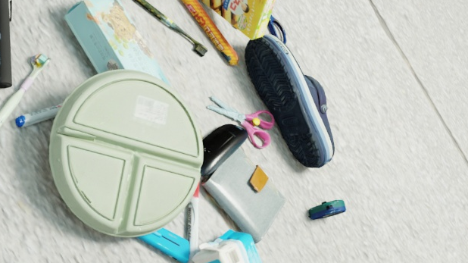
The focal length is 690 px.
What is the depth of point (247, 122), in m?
1.151
